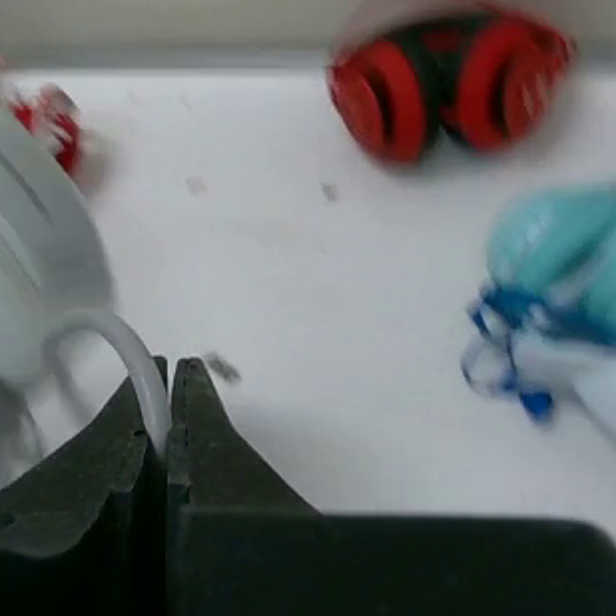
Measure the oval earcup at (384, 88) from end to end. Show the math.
Physical size ≈ 8.4 cm
Endpoints: (384, 38), (384, 158)
Size in the image = 158 − 38 = 120 px
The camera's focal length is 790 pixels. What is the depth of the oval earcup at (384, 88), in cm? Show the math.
Depth = focal length × physical size ÷ size in the image = 790 × 8.4 ÷ 120 = 55.3 cm
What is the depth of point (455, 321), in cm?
48.8
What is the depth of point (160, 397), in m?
0.118
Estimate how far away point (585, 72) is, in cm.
60.1
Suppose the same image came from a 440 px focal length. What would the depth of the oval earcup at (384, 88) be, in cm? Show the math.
Depth = focal length × physical size ÷ size in the image = 440 × 8.4 ÷ 120 = 30.8 cm
